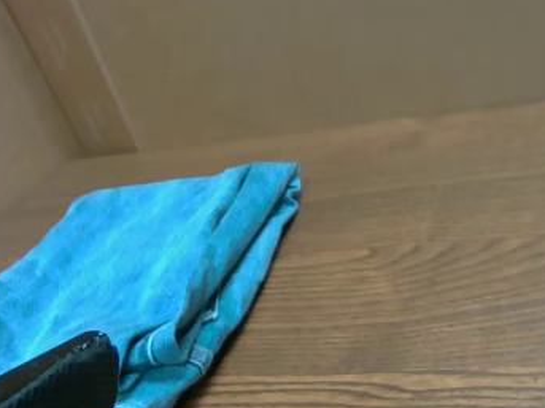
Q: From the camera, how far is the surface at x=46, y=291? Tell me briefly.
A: Roughly 42.6 cm.
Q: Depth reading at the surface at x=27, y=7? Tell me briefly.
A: That's 67.0 cm.
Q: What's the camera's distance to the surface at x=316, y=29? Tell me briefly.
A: Somewhere near 57.3 cm.
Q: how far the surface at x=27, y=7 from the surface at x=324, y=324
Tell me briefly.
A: Roughly 55.7 cm.
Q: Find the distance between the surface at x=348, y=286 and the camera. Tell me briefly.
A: I'd estimate 37.6 cm.
